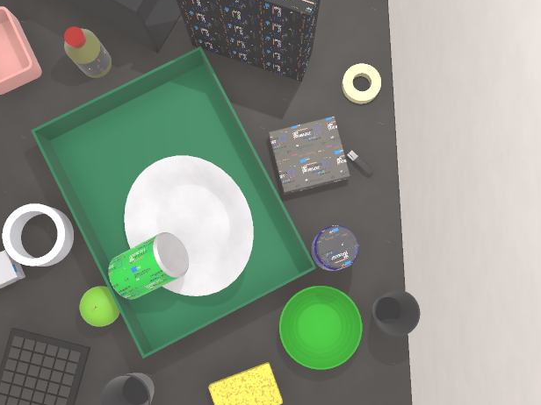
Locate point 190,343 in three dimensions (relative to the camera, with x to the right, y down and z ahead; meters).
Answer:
(-0.132, 0.231, 1.114)

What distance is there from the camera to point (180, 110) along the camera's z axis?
3.789 ft

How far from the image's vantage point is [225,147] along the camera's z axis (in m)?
1.147

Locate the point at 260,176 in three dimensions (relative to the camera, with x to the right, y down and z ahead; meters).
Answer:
(-0.017, -0.043, 1.141)

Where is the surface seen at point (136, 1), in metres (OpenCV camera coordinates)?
(-0.194, -0.292, 0.990)

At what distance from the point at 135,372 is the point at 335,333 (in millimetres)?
333

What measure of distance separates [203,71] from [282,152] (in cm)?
20.1

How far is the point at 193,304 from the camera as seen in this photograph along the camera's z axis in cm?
111.8

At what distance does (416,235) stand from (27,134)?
3.320 feet

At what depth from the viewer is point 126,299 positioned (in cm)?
110.7

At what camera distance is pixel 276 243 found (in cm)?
112.8

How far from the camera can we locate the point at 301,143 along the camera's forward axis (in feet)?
3.657

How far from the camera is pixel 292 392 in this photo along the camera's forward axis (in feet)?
3.621

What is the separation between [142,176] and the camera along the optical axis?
3.561ft

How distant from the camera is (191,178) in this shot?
1.072m

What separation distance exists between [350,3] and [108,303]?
0.648 metres
